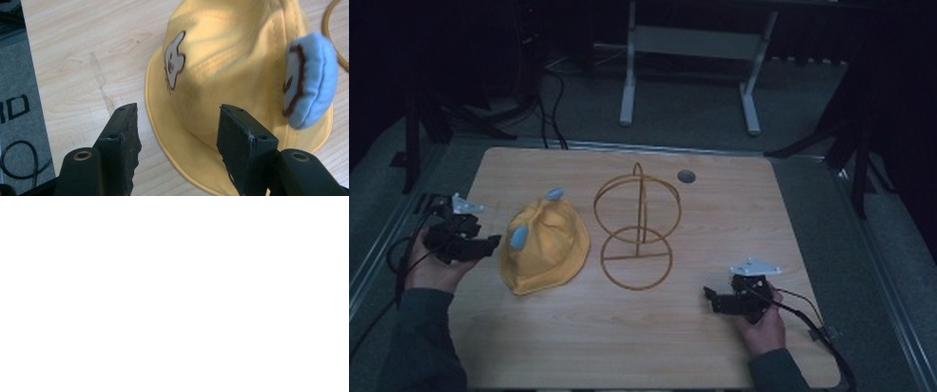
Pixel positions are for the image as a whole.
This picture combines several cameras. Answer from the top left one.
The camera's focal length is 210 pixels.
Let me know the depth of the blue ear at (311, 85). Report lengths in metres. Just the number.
0.083
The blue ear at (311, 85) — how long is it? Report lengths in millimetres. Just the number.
41
